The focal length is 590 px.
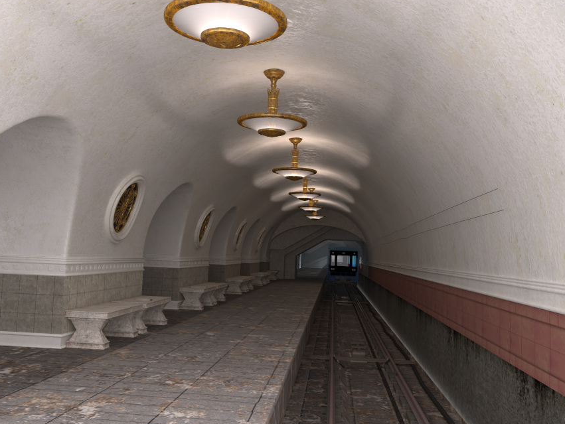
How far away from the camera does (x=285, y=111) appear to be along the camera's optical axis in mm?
10827

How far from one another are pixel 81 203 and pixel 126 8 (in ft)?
11.0

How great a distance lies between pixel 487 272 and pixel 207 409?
4.07 meters

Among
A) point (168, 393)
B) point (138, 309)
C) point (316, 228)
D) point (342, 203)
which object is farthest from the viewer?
point (316, 228)

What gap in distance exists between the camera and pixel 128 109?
7.84m

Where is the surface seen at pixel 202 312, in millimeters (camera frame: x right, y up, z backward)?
(-1810, -2290, -13365)

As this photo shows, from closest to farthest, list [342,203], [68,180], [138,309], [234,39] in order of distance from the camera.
[234,39], [68,180], [138,309], [342,203]

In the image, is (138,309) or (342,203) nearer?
(138,309)

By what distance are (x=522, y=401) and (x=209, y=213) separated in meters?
10.7

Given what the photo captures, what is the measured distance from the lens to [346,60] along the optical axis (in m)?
7.41

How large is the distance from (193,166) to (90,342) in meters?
4.90

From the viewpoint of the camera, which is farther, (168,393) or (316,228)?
(316,228)

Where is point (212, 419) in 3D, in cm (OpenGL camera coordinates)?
(-58, -171, -486)

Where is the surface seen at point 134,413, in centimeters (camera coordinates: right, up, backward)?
(-124, -169, -494)

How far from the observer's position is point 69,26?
5510 millimetres

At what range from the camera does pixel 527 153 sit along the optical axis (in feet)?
17.2

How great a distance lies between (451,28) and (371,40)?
59.2 inches

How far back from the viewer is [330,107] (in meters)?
10.0

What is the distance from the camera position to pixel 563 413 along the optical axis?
5212 millimetres

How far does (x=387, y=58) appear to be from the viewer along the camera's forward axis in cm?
664

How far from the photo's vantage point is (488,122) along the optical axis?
228 inches

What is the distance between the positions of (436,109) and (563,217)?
2471 mm

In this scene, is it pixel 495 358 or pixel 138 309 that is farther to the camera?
pixel 138 309
